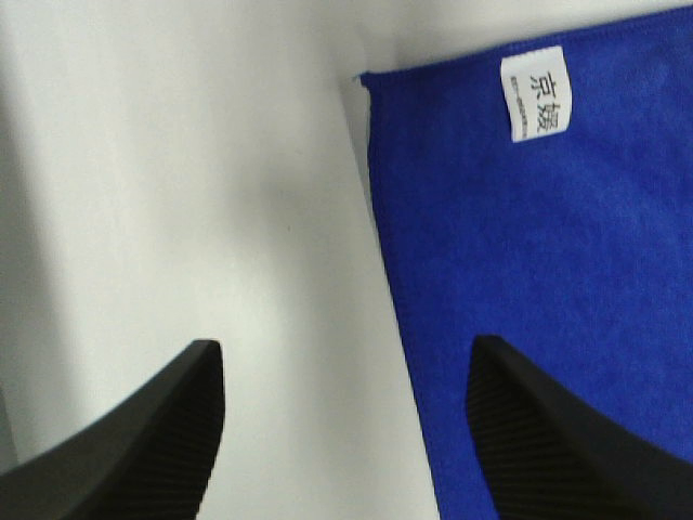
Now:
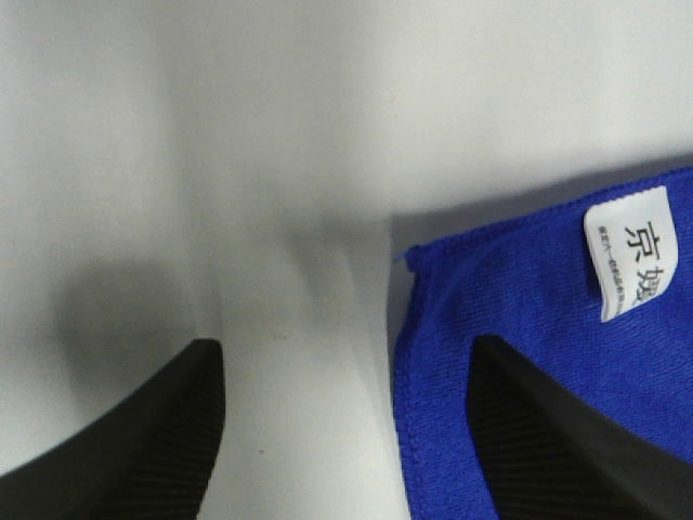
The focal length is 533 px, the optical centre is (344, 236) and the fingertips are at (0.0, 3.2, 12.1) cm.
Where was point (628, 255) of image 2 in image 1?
[532, 95]
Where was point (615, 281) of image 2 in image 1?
[520, 111]
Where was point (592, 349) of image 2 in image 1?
[516, 170]
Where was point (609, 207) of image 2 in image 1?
[517, 61]
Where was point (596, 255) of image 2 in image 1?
[507, 94]
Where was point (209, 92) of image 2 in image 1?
out of view
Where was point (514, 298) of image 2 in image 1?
[454, 130]
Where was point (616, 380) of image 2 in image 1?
[538, 196]
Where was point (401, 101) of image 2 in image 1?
out of view
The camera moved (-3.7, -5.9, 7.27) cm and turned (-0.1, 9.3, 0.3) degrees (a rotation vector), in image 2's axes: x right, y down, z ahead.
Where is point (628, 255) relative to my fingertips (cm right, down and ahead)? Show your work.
Match in image 1: (532, 95)
Lens distortion: small
Corrected for the turn = (532, 95) rotated by (0.1, -9.3, -0.3) degrees = (439, 99)
Disparity in x = 439 - 628 = -189 px
Pixels from centre = 439 - 344 = 95 px
Depth = (focal length · move right - pixels from centre · move ahead) / disparity = (533 · (-3.7) - 95 · 7.27) / (-189) = (-1972.1 - 690.65) / (-189) = -2662.75 / (-189) = 14.1 cm
Right of the camera = (x - centre x) · depth / focal length = (628 - 344) · 14.1 / 533 = 7.5 cm
Down from the camera = (y - centre y) · depth / focal length = (255 - 236) · 14.1 / 533 = 0.5 cm
Offset = (right, down, depth) - fingertips = (7.5, 0.5, 14.1) - (0.0, 3.2, 12.1) = (7.5, -2.7, 2.0) cm
Between the fingers? no
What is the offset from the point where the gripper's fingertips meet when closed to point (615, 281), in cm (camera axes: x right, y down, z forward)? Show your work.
Match in image 1: (520, 111)
Lens distortion: small
Corrected for the turn = (520, 111) rotated by (0.1, -9.3, -0.3) degrees = (428, 114)
Disparity in x = 428 - 615 = -187 px
Pixels from centre = 428 - 344 = 84 px
Depth = (focal length · move right - pixels from centre · move ahead) / disparity = (533 · (-3.7) - 84 · 7.27) / (-187) = (-1972.1 - 610.68) / (-187) = -2582.78 / (-187) = 13.8 cm
Right of the camera = (x - centre x) · depth / focal length = (615 - 344) · 13.8 / 533 = 7.0 cm
Down from the camera = (y - centre y) · depth / focal length = (281 - 236) · 13.8 / 533 = 1.2 cm
Offset = (right, down, depth) - fingertips = (7.0, 1.2, 13.8) - (0.0, 3.2, 12.1) = (7.0, -2.0, 1.7) cm
Between the fingers? no
